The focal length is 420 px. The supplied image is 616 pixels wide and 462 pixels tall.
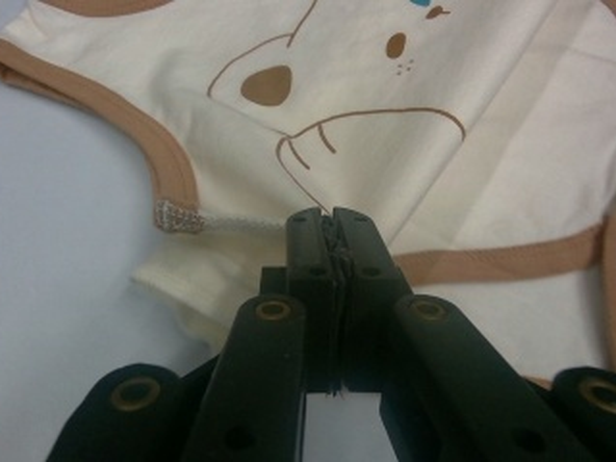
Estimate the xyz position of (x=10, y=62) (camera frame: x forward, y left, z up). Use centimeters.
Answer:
(17.5, 13.0, 7.4)

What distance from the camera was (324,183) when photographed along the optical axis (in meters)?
0.157

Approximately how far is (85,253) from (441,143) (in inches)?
5.28

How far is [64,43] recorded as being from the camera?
0.609 feet

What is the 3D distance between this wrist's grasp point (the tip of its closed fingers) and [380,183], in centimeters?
4.7

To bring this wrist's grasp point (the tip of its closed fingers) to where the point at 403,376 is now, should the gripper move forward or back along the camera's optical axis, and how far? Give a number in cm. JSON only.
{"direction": "back", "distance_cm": 4.4}

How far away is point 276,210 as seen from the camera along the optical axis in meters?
0.146

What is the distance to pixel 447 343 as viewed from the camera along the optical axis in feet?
0.216

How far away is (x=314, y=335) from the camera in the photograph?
0.080 metres

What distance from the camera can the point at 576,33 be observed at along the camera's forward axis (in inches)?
7.37

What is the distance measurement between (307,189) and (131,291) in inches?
2.84

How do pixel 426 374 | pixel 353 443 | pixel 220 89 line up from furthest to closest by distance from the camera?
pixel 220 89 > pixel 353 443 > pixel 426 374

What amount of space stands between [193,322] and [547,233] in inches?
4.99

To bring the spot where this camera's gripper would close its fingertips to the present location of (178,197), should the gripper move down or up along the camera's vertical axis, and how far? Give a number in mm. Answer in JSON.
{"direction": "up", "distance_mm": 20}

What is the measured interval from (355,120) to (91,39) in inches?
5.02

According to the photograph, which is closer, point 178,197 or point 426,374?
point 426,374

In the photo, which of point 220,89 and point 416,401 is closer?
point 416,401

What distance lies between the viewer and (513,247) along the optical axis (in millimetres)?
151

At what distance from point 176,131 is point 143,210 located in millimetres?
35

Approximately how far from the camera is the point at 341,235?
0.328 feet

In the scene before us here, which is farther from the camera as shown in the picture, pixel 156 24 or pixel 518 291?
pixel 156 24

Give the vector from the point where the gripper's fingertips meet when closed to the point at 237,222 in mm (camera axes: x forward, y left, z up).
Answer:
(26, 27, 10)

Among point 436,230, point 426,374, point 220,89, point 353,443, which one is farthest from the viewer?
point 220,89

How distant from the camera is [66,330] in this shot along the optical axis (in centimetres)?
14.1

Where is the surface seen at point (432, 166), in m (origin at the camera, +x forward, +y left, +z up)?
(0.145, -0.042, 0.022)

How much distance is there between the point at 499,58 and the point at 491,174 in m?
0.044

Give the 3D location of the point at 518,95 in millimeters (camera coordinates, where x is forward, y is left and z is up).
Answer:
(175, -86, 56)
